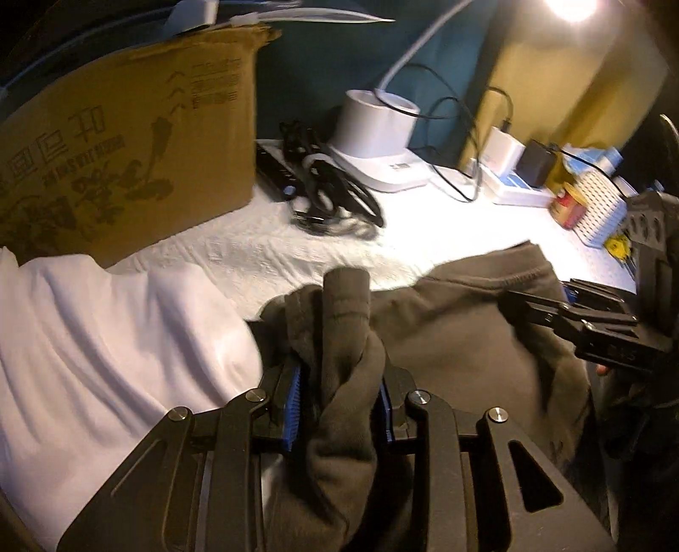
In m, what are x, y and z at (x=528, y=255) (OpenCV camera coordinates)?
(0.127, -0.017, 0.138)

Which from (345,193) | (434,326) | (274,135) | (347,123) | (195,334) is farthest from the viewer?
(274,135)

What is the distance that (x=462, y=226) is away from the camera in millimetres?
228

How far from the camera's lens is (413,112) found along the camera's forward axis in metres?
0.218

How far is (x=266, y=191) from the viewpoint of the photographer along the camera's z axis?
7.86 inches

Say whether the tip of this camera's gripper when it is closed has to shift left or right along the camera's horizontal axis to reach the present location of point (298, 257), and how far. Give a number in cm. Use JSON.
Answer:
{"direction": "left", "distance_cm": 2.3}

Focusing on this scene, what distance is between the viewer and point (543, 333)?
5.35 inches

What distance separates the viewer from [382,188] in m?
0.229

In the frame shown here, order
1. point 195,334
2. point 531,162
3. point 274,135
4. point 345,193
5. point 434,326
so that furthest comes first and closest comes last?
point 531,162 > point 274,135 > point 345,193 > point 434,326 > point 195,334

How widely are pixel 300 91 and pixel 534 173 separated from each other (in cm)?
33.5

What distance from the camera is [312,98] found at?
0.220 m

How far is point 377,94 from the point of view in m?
0.212

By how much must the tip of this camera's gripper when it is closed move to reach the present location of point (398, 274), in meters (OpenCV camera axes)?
(0.041, -0.039, 0.040)

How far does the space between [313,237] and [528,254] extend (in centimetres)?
14.6

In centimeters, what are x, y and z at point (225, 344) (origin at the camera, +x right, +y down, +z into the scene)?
(-4.1, 2.3, 8.8)

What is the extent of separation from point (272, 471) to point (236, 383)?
35 millimetres

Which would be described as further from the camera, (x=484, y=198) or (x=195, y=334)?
(x=484, y=198)

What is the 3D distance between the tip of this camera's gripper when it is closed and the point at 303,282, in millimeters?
45

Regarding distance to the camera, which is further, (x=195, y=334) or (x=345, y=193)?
(x=345, y=193)

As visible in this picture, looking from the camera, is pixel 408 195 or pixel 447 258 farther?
pixel 408 195

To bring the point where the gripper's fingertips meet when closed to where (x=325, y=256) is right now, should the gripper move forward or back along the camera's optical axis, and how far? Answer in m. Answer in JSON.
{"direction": "forward", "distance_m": 0.030}

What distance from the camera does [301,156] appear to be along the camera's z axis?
0.741ft

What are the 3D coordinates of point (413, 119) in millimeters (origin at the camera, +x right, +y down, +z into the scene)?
(80, -168, 226)

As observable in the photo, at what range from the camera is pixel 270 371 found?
9.1cm

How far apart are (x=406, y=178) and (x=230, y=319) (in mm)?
215

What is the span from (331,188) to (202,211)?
0.097 m

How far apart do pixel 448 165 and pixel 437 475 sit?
358mm
